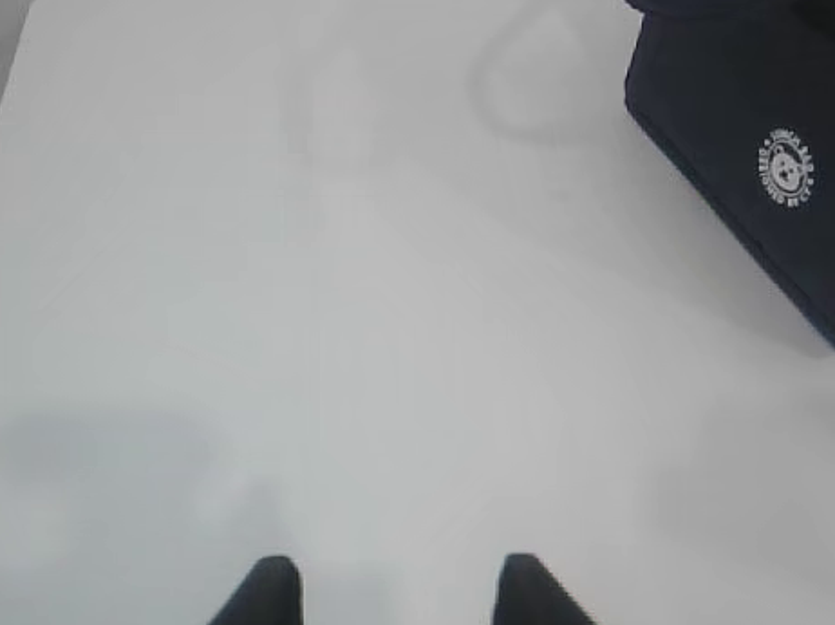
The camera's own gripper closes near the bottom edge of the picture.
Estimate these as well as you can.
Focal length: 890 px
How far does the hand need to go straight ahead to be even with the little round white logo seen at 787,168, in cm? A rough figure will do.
Roughly 31 cm ahead of the tips.
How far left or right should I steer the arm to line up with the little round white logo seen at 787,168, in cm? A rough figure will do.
18 cm to the right or so.
